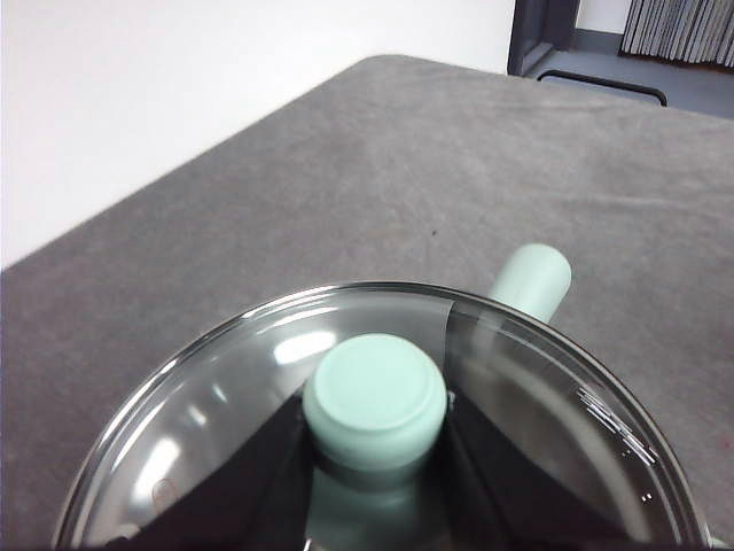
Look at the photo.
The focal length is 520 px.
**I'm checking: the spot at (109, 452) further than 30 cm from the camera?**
no

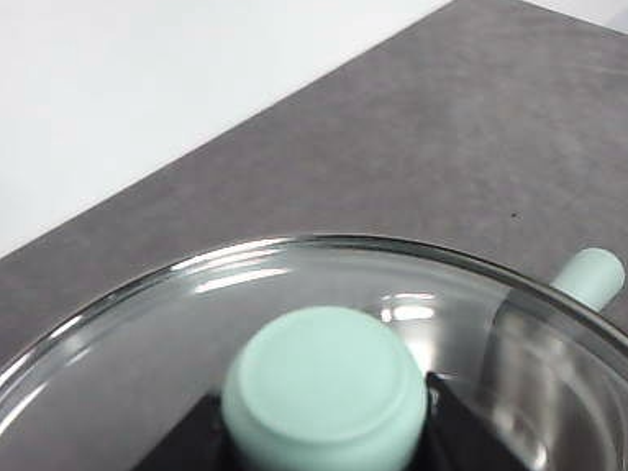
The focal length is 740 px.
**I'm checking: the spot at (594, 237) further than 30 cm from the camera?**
yes

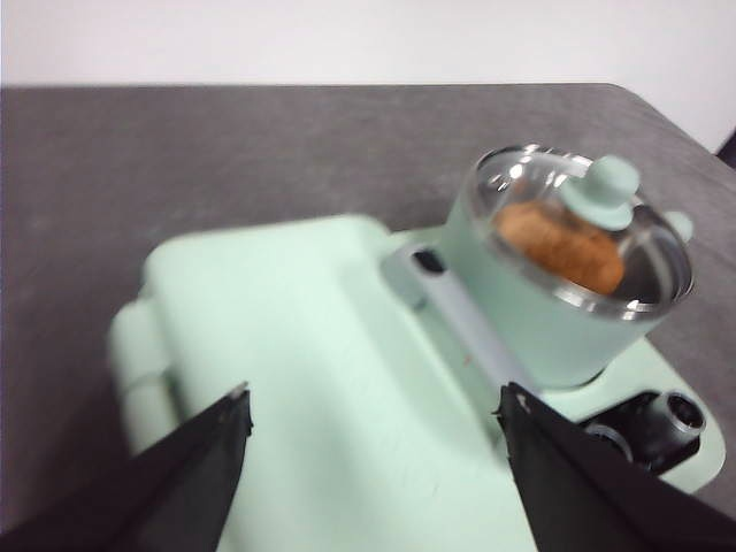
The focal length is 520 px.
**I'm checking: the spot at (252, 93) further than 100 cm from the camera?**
no

